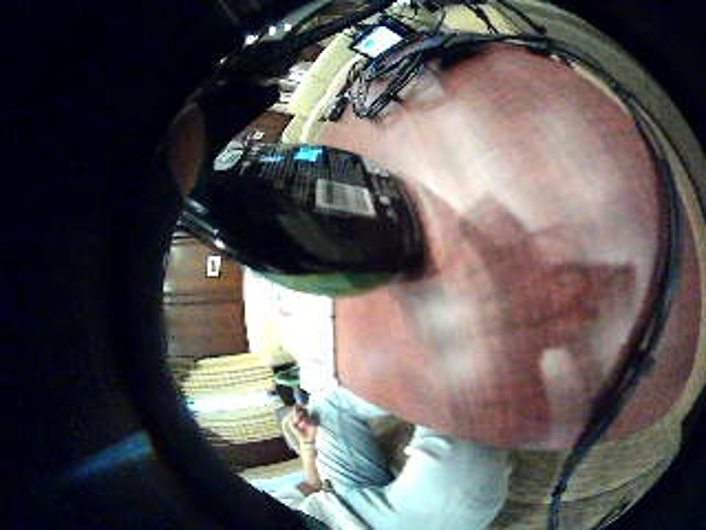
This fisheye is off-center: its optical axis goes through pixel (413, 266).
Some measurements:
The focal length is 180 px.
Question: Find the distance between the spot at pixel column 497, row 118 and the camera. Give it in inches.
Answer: about 3.7 inches

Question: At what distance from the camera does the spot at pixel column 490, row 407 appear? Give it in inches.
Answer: about 3.7 inches

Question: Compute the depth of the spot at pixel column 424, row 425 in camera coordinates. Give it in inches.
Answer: about 4.9 inches

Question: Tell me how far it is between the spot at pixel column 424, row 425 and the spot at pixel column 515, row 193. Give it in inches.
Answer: about 8.0 inches

